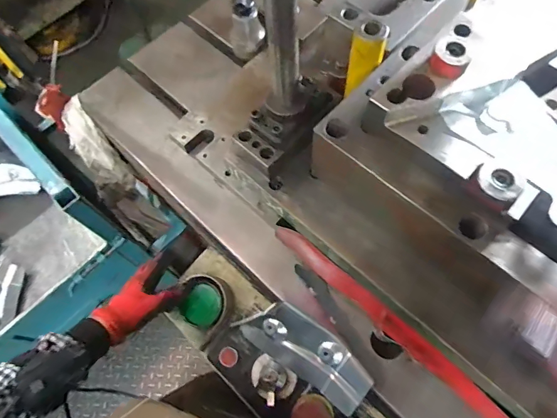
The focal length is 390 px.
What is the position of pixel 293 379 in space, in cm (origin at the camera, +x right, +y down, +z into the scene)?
(2.3, 25.6, 58.8)

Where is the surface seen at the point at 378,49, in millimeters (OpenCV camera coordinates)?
(119, -189, 462)

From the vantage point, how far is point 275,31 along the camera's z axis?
0.392m

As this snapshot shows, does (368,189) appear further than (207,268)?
No

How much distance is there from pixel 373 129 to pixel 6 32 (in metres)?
2.314

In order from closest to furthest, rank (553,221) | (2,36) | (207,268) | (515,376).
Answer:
(553,221) < (515,376) < (207,268) < (2,36)

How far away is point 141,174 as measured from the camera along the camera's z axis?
0.890 m

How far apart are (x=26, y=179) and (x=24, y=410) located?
3.190ft

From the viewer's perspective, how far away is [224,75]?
98.1 centimetres

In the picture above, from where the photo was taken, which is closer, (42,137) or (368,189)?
(368,189)

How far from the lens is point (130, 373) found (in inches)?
50.16

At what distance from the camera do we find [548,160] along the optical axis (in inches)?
15.92

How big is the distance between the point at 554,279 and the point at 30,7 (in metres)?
2.630

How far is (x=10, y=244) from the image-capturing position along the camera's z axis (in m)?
1.153

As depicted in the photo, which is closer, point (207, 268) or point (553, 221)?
point (553, 221)

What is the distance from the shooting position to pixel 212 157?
70.4 cm

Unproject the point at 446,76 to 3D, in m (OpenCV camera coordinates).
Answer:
(0.174, -0.137, 0.402)

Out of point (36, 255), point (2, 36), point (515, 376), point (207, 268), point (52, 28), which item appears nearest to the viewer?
point (515, 376)

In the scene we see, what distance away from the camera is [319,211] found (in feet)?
1.687

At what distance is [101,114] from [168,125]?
0.127m

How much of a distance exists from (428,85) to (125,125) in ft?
2.057

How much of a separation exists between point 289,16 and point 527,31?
48.2 cm

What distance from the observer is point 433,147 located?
40.1 cm
